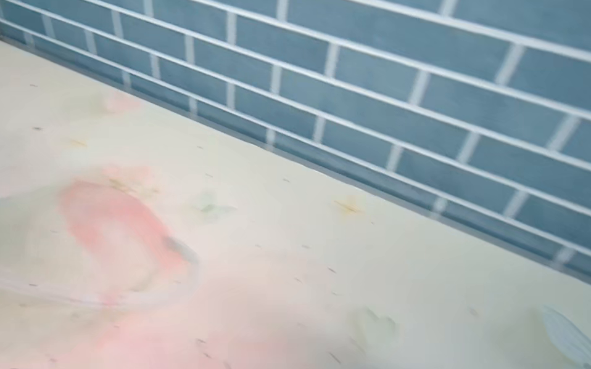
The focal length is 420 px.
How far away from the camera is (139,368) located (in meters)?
0.303

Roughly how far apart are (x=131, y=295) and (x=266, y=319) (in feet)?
0.396

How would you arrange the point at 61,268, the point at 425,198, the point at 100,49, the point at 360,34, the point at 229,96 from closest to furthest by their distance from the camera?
the point at 61,268, the point at 360,34, the point at 425,198, the point at 229,96, the point at 100,49

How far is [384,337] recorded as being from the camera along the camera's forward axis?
14.12 inches

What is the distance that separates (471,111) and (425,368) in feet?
0.739

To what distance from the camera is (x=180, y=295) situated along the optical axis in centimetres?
35.6

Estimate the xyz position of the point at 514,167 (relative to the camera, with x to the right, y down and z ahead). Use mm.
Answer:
(205, -13, 436)

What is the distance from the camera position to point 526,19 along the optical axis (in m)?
0.367

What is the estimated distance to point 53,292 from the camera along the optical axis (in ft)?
1.101

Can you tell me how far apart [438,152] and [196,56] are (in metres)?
0.308

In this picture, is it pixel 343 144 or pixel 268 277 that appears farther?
pixel 343 144

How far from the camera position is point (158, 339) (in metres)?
0.322

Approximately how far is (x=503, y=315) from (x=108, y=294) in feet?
1.148

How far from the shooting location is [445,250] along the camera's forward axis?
44.0 centimetres

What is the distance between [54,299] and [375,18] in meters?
0.380

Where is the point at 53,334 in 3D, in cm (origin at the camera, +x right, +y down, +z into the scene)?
(-19.8, 11.5, 30.9)

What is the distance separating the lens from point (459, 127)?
43.9 cm

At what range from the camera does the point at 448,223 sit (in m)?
0.493

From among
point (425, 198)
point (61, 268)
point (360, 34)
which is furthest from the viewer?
point (425, 198)

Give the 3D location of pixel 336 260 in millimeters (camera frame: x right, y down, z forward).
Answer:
(37, 71, 412)

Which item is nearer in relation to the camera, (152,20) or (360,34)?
(360,34)

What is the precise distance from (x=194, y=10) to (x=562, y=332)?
479mm
